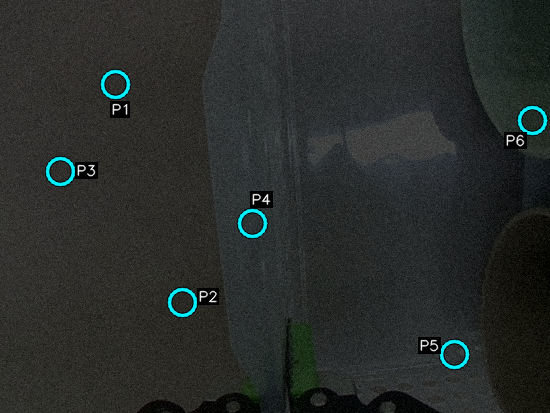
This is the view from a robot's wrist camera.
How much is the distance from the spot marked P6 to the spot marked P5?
11.6 cm.

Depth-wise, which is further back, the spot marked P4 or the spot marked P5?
The spot marked P5.

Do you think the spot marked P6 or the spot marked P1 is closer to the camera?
The spot marked P6.

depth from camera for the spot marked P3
17.7 cm.

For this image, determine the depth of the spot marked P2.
18.8 cm.

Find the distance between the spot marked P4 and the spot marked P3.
11.9 cm.

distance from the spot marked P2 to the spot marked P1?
9.9 cm.

